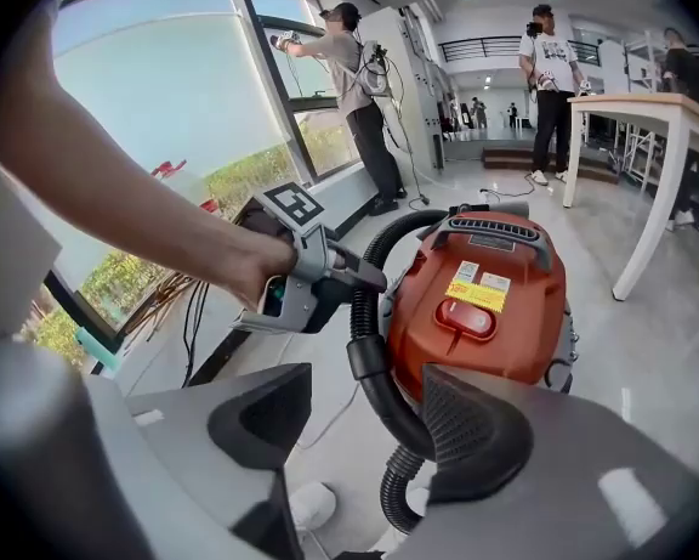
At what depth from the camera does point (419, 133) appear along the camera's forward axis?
1.344 meters

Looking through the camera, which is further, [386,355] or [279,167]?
[279,167]

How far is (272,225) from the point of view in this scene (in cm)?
17.0

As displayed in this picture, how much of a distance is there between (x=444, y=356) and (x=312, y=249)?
155 millimetres

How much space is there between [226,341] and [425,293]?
3.182 feet

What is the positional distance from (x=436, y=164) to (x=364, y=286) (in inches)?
81.15

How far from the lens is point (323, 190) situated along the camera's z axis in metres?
1.127

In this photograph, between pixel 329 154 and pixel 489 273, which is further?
pixel 329 154

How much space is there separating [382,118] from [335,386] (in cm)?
156.2

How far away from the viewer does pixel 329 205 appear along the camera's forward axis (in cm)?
118.7

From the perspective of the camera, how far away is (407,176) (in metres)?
1.684

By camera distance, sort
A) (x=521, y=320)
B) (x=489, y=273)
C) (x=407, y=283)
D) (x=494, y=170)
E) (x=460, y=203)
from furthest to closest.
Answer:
1. (x=494, y=170)
2. (x=460, y=203)
3. (x=407, y=283)
4. (x=489, y=273)
5. (x=521, y=320)

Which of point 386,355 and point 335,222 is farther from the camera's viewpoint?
point 335,222

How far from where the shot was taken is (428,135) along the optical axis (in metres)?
1.398

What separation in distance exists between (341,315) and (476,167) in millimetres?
2343

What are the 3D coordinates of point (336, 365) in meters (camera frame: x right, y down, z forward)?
(-0.049, 0.307, 0.636)

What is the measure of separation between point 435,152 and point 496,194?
0.874m

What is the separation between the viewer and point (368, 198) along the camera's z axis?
58.09 inches

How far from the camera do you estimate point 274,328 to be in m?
0.149

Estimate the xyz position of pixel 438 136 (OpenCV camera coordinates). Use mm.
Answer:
(923, -1524, 1515)

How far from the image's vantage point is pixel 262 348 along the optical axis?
2.652 ft

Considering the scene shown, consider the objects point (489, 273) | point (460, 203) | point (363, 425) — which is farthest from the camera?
point (460, 203)

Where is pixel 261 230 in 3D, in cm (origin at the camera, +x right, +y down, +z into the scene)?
(-8.7, -4.8, 17.0)
